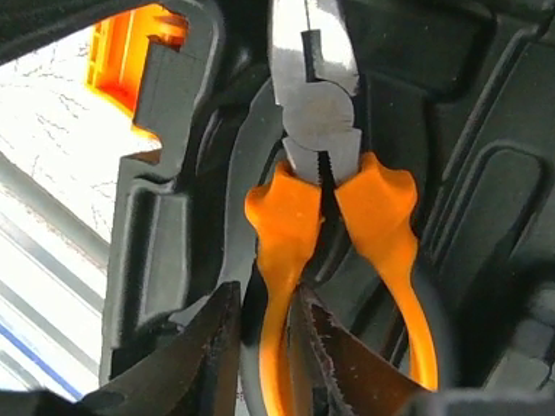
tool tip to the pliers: 2.4 inches
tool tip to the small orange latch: 3.6 inches
